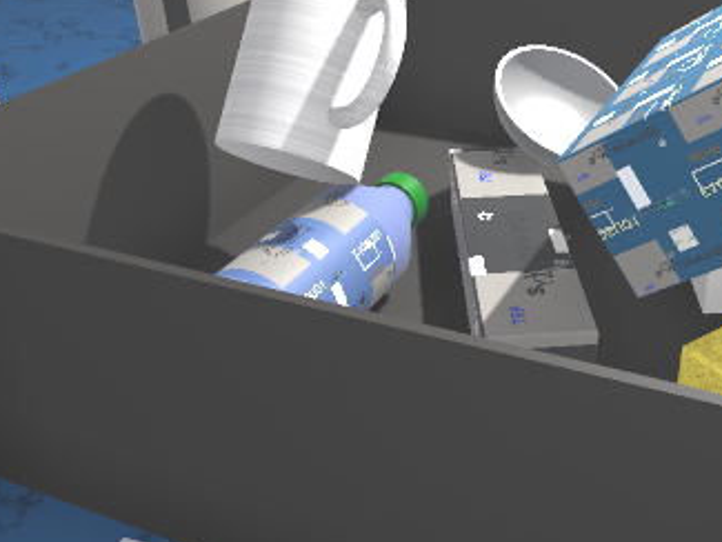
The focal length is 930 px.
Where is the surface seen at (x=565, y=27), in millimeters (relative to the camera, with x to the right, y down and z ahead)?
(131, -156, 591)

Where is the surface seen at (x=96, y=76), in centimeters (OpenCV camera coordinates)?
(-12.0, -8.9, 44.9)

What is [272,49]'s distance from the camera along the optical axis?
429mm

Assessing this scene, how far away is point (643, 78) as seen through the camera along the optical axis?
41.3 cm

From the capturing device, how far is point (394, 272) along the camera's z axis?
0.45 meters

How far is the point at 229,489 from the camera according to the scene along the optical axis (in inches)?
12.38

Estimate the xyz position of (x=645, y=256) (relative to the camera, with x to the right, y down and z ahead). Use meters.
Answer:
(0.114, -0.006, 0.363)

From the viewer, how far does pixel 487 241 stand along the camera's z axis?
0.44 meters

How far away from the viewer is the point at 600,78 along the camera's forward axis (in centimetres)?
54.9

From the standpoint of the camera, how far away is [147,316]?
291mm

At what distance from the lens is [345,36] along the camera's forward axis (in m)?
0.43

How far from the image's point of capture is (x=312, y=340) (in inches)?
10.23
